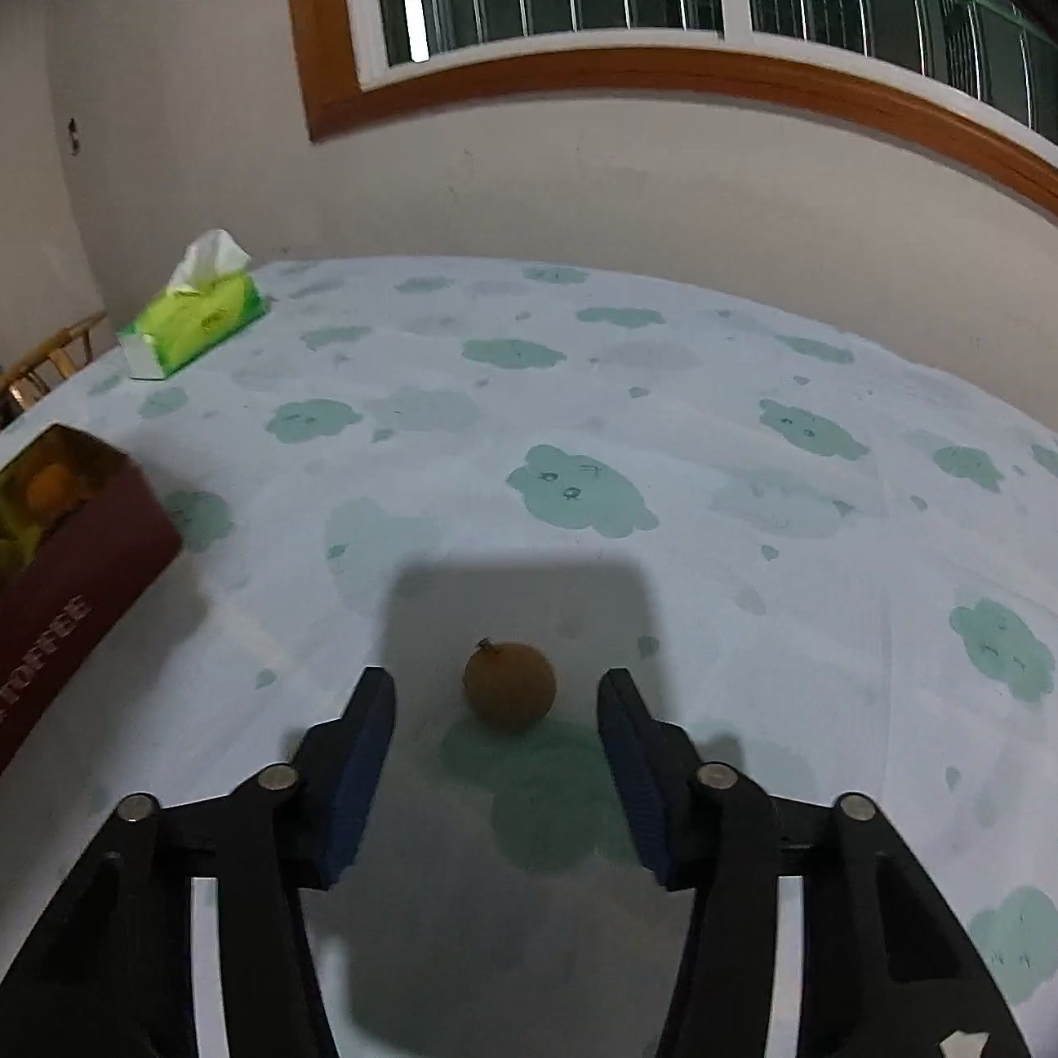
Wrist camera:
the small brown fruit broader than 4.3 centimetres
no
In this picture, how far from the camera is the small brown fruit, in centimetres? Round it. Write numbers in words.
thirteen centimetres
